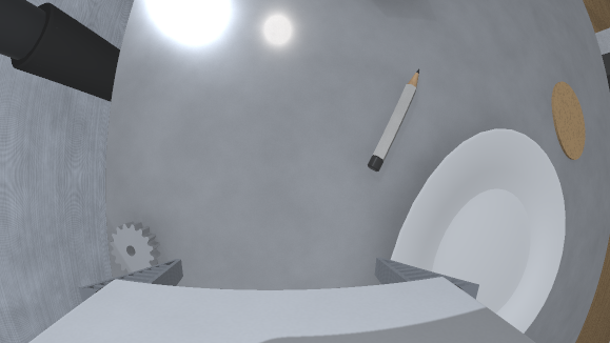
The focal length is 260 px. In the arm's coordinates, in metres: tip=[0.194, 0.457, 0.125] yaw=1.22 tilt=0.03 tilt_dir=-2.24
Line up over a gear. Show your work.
Gear: at (139, 242)
Spot straight below the gripper: (281, 237)
Error right in the picture ≈ -0.113 m
Error up in the picture ≈ -0.004 m
Picture right, in the arm's axes = (cos(yaw), sin(yaw)) = (cos(1.22), sin(1.22)) = (0.344, 0.939)
Picture up, in the arm's axes = (-sin(yaw), cos(yaw)) = (-0.939, 0.344)
Move = error right · picture right + error up · picture up = -0.113 · (0.344, 0.939) + (-0.004) · (-0.939, 0.344) = (-0.035, -0.107) m
Goal = tip + move = (0.194, 0.457) + (-0.035, -0.107) = (0.159, 0.350) m
Distance to move = √((-0.035)² + (-0.107)²) = 0.113 m
Lined up before moving (within 0.02 m)? 0.113 ≥ 0.02, so no
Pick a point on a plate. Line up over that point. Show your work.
Plate: at (491, 223)
Spot straight below the gripper: (281, 237)
Error right in the picture ≈ 0.196 m
Error up in the picture ≈ 0.006 m
Picture right, in the arm's axes = (cos(yaw), sin(yaw)) = (cos(1.22), sin(1.22)) = (0.344, 0.939)
Picture up, in the arm's axes = (-sin(yaw), cos(yaw)) = (-0.939, 0.344)
Move = error right · picture right + error up · picture up = 0.196 · (0.344, 0.939) + 0.006 · (-0.939, 0.344) = (0.062, 0.186) m
Goal = tip + move = (0.194, 0.457) + (0.062, 0.186) = (0.256, 0.643) m
Distance to move = √(0.062² + 0.186²) = 0.196 m
Lined up before moving (within 0.02 m)? 0.196 ≥ 0.02, so no
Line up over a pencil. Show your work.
Pencil: at (393, 124)
Spot straight below the gripper: (281, 237)
Error right in the picture ≈ 0.084 m
Error up in the picture ≈ 0.085 m
Picture right, in the arm's axes = (cos(yaw), sin(yaw)) = (cos(1.22), sin(1.22)) = (0.344, 0.939)
Picture up, in the arm's axes = (-sin(yaw), cos(yaw)) = (-0.939, 0.344)
Move = error right · picture right + error up · picture up = 0.084 · (0.344, 0.939) + 0.085 · (-0.939, 0.344) = (-0.051, 0.108) m
Goal = tip + move = (0.194, 0.457) + (-0.051, 0.108) = (0.143, 0.565) m
Distance to move = √((-0.051)² + 0.108²) = 0.119 m
Lined up before moving (within 0.02 m)? 0.119 ≥ 0.02, so no
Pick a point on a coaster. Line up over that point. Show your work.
Coaster: at (559, 121)
Spot straight below the gripper: (281, 237)
Error right in the picture ≈ 0.336 m
Error up in the picture ≈ 0.121 m
Picture right, in the arm's axes = (cos(yaw), sin(yaw)) = (cos(1.22), sin(1.22)) = (0.344, 0.939)
Picture up, in the arm's axes = (-sin(yaw), cos(yaw)) = (-0.939, 0.344)
Move = error right · picture right + error up · picture up = 0.336 · (0.344, 0.939) + 0.121 · (-0.939, 0.344) = (0.002, 0.357) m
Goal = tip + move = (0.194, 0.457) + (0.002, 0.357) = (0.196, 0.814) m
Distance to move = √(0.002² + 0.357²) = 0.357 m
Lined up before moving (within 0.02 m)? 0.357 ≥ 0.02, so no
